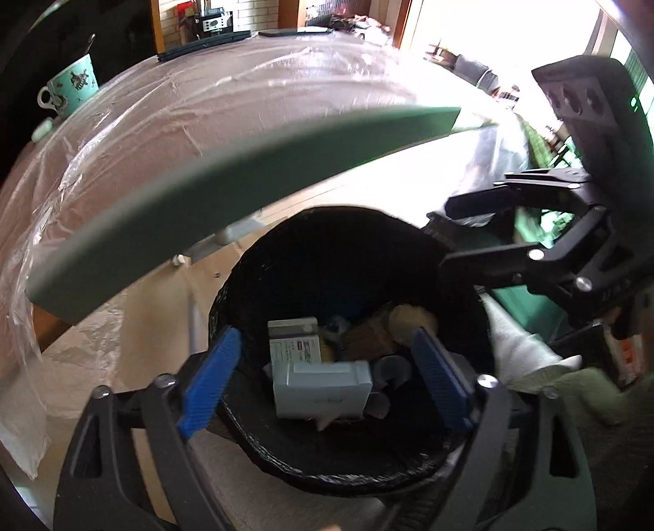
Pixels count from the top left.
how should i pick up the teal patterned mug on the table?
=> by its handle, keeping it upright
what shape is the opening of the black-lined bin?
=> it's round.
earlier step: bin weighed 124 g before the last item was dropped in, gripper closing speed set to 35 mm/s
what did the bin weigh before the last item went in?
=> it weighed 124 g.
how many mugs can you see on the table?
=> just one
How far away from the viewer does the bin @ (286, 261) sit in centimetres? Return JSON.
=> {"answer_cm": 22.9}
